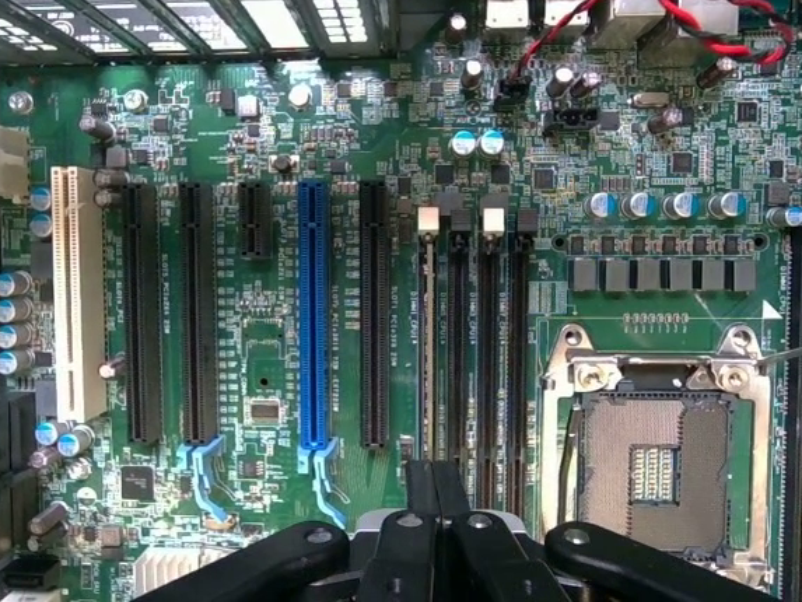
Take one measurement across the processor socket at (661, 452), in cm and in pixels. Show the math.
Actual span ≈ 7.7 cm
Endpoints: (540, 450), (768, 455)
Span in pixels = √((768 − 540)² + (455 − 450)²) = 228 px
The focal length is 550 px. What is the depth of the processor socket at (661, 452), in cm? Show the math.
Depth = focal length × actual span ÷ span in pixels = 550 × 7.7 ÷ 228 = 18.6 cm
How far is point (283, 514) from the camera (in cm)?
19.6
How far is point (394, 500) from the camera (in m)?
0.194
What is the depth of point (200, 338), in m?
0.189
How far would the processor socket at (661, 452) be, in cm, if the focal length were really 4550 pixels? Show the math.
Depth = focal length × actual span ÷ span in pixels = 4550 × 7.7 ÷ 228 = 153.7 cm
